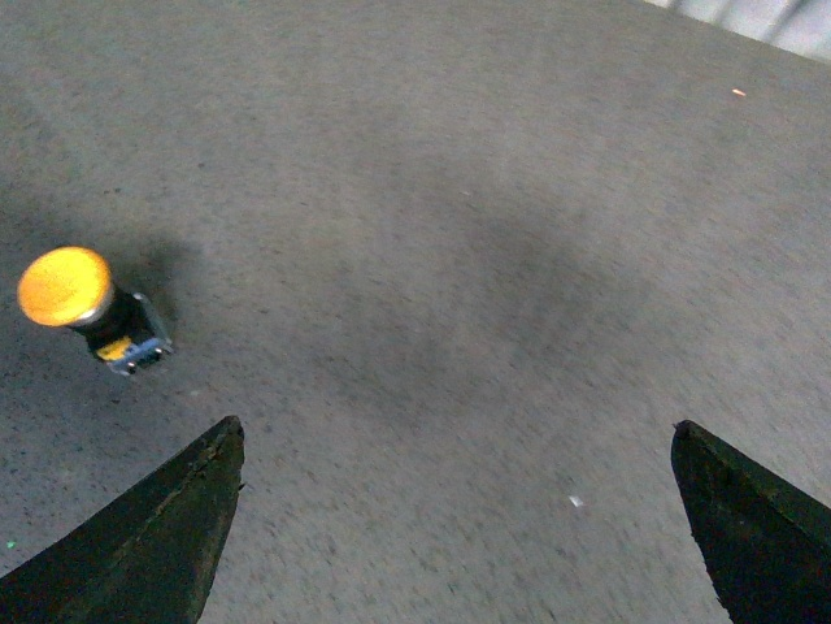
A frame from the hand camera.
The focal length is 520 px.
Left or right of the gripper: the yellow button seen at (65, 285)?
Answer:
left
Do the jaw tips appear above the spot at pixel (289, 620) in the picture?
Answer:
yes
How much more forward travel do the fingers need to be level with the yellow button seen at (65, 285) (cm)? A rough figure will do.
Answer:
13 cm
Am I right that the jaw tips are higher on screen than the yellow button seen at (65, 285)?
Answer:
no
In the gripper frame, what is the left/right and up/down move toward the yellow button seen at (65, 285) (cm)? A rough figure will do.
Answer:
16 cm left / 3 cm down
